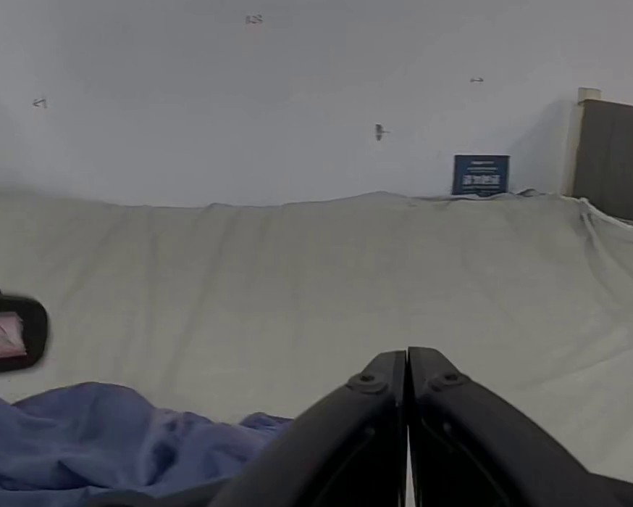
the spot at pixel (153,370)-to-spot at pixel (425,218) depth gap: 17 inches
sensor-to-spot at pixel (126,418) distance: 15 inches
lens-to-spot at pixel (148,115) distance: 39 inches
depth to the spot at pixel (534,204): 37 inches
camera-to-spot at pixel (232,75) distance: 38 inches
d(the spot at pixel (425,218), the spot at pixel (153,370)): 26 inches
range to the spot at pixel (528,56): 37 inches
